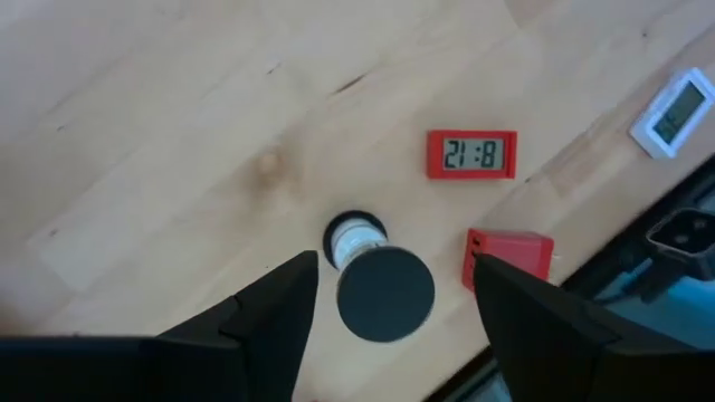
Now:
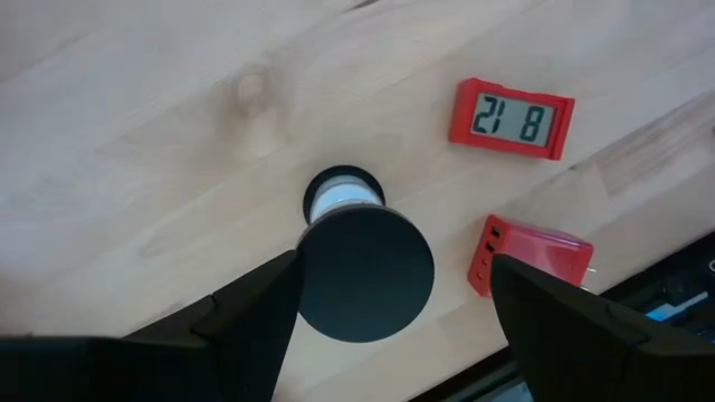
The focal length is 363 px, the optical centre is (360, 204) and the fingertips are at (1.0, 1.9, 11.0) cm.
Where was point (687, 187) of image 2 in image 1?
[618, 178]
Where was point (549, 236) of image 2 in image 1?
[517, 238]
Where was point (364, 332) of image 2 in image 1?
[387, 332]
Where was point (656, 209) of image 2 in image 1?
[598, 200]
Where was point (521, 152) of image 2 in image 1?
[484, 177]
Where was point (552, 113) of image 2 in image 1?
[502, 144]
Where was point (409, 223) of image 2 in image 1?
[411, 254]
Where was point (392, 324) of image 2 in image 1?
[407, 326]
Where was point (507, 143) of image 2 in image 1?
[473, 172]
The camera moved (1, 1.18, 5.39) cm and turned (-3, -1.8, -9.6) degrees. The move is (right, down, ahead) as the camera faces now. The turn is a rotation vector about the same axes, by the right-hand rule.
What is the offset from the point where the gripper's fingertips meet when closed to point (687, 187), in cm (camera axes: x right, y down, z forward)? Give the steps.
In image 1: (618, 178)
Lens distortion: small
Corrected for the turn = (618, 178) rotated by (3, 1.8, 9.6) degrees = (638, 204)
Shift in x = 638 - 687 = -49 px
Pixels from centre = 638 - 360 = 278 px
Depth = (focal length * move right - pixels from centre * move ahead) / shift = (363 * 1 - 278 * 5.39) / (-49) = (363 - 1498.42) / (-49) = -1135.42 / (-49) = 23.2 cm
Right of the camera: about 21.2 cm
Down from the camera: about -1.1 cm
Offset = (right, down, depth) - fingertips = (21.2, -1.1, 23.2) - (1.0, 1.9, 11.0) = (20.2, -3.0, 12.2) cm
Between the fingers? no
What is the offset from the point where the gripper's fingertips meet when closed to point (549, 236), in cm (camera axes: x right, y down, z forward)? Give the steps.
In image 1: (517, 238)
Lens distortion: small
Corrected for the turn = (517, 238) rotated by (3, 1.8, 9.6) degrees = (523, 246)
Shift in x = 523 - 549 = -26 px
Pixels from centre = 523 - 360 = 163 px
Depth = (focal length * move right - pixels from centre * move ahead) / shift = (363 * 1 - 163 * 5.39) / (-26) = (363 - 878.57) / (-26) = -515.57 / (-26) = 19.8 cm
Right of the camera = (x - centre x) * depth / focal length = (549 - 360) * 19.8 / 363 = 10.3 cm
Down from the camera = (y - centre y) * depth / focal length = (236 - 204) * 19.8 / 363 = 1.7 cm
Offset = (right, down, depth) - fingertips = (10.3, 1.7, 19.8) - (1.0, 1.9, 11.0) = (9.3, -0.2, 8.8) cm
Between the fingers? no
